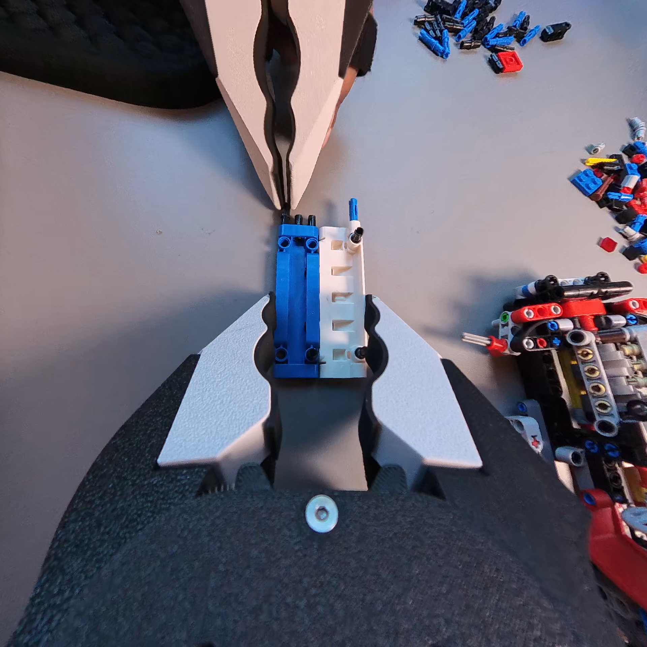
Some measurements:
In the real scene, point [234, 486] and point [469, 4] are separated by 37.7 centimeters, point to point.
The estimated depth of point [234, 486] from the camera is 6.7 centimeters.
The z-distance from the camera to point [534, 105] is 21.5 centimeters.
